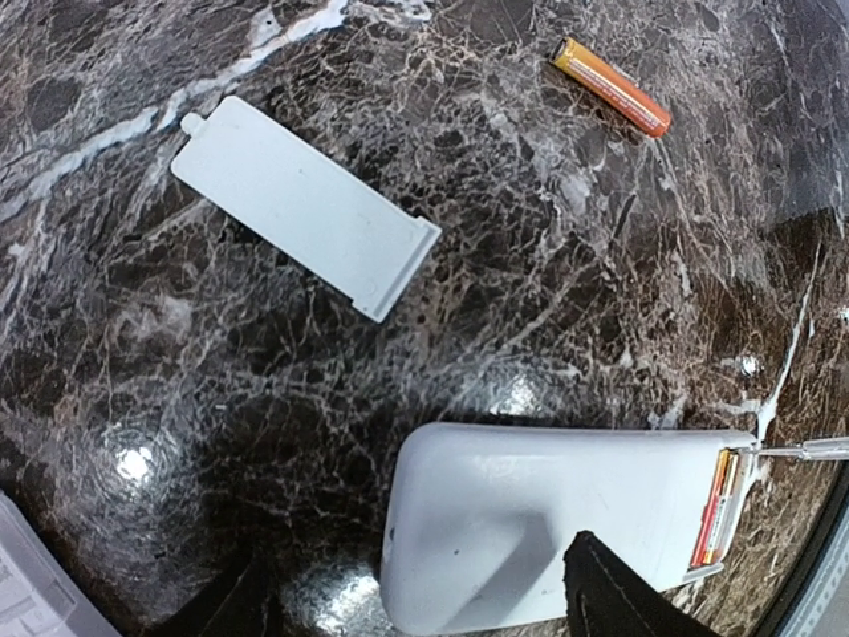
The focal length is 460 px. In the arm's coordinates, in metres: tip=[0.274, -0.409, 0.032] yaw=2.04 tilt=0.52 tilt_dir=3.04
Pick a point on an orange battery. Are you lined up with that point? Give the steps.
Orange battery: at (573, 59)
Where the gripper would land: (424, 561)
Offset right in the picture ≈ 0.050 m
Offset up in the picture ≈ 0.129 m
Picture right, in the arm's axes = (cos(yaw), sin(yaw)) = (cos(2.04), sin(2.04)) = (-0.452, 0.892)
Picture up, in the arm's axes = (-sin(yaw), cos(yaw)) = (-0.892, -0.452)
Move = offset right · picture right + offset up · picture up = 0.050 · (-0.452, 0.892) + 0.129 · (-0.892, -0.452) = (-0.138, -0.014) m
Goal = tip + move = (0.274, -0.409) + (-0.138, -0.014) = (0.136, -0.423) m
Distance to move = √((-0.138)² + (-0.014)²) = 0.139 m
Lined up (within 0.02 m)? 0.139 ≥ 0.02, so no
